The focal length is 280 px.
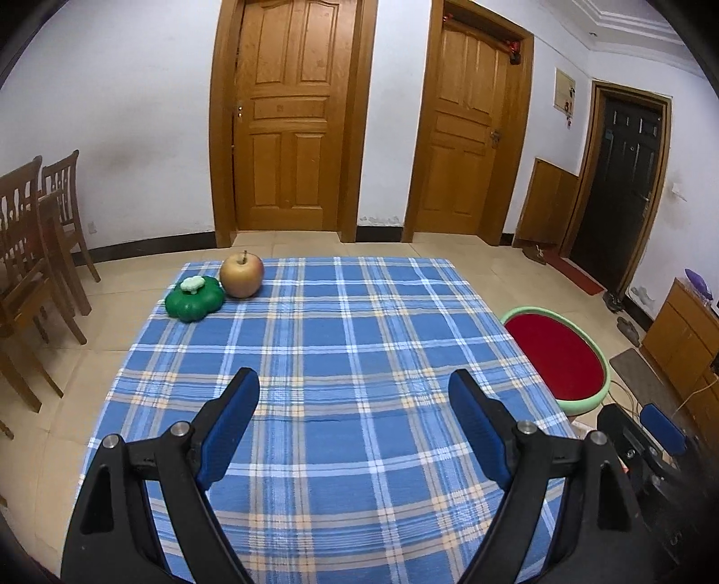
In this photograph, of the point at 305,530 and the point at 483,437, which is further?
the point at 305,530

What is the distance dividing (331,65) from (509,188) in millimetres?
1667

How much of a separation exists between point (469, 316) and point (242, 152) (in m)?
1.896

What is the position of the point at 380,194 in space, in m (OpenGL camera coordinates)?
(0.162, 0.695, -1.779)

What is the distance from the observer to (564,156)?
1787 millimetres

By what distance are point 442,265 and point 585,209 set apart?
2.767 metres

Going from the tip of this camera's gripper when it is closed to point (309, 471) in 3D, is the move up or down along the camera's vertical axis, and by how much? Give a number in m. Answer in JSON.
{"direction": "down", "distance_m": 0.113}

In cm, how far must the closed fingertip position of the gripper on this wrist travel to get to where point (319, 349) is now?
20.0

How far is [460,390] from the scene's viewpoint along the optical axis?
10.0 centimetres

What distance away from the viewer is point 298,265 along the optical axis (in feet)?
1.597

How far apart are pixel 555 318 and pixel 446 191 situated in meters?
1.895

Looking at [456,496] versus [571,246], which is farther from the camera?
[571,246]

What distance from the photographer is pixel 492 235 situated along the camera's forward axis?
7.203 ft

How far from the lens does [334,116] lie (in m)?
1.570

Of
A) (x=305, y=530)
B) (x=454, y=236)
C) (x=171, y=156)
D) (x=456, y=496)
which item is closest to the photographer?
(x=305, y=530)

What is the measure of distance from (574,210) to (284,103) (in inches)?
109.66

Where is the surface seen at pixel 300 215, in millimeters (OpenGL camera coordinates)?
(-417, 603, -1967)

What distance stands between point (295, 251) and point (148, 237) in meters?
1.118

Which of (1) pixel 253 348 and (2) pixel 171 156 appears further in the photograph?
(2) pixel 171 156

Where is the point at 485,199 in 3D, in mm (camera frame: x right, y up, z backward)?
(1155, 877, -2181)

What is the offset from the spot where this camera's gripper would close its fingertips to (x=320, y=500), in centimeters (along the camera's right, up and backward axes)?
(-2.8, -12.8, -4.6)

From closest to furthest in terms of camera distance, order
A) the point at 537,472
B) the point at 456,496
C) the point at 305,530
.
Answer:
1. the point at 537,472
2. the point at 305,530
3. the point at 456,496

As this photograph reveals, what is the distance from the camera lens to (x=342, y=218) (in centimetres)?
188.0

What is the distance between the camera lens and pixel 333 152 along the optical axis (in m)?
1.724

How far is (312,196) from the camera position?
6.214 ft

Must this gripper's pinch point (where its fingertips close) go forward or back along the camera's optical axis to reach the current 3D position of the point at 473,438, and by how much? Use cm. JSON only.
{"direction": "back", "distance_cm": 4.7}

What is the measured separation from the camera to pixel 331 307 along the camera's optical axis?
1.297 feet
